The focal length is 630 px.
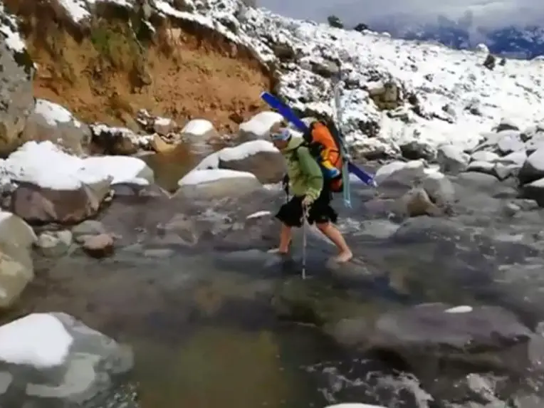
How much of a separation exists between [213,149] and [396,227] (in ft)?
26.6

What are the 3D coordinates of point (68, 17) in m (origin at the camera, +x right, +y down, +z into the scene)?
(-5.01, -4.58, 15.40)

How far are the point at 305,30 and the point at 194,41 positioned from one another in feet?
48.5

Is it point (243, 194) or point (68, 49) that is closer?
point (243, 194)

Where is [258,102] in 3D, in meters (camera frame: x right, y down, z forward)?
(-0.42, -3.28, 20.16)

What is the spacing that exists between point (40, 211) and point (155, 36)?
11187mm

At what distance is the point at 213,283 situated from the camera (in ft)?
20.7

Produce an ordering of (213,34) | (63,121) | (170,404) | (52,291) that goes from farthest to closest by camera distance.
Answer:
(213,34)
(63,121)
(52,291)
(170,404)

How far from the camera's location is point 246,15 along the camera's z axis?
23.3 metres

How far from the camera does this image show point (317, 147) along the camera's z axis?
257 inches

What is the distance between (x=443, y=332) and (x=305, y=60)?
19793 millimetres

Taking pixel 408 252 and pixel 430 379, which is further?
pixel 408 252

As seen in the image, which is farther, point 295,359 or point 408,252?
point 408,252

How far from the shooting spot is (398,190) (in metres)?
11.0

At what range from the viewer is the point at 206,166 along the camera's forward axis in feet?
38.9

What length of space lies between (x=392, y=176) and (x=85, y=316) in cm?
746

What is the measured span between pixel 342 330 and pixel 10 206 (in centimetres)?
528

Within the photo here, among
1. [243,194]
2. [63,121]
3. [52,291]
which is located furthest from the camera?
[63,121]

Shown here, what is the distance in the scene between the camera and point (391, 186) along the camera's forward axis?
11320mm

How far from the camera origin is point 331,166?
6599 millimetres

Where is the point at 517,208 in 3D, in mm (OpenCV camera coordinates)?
(3804, 66, 9653)

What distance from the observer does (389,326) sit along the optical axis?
16.7 ft

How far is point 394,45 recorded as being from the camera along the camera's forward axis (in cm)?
3764
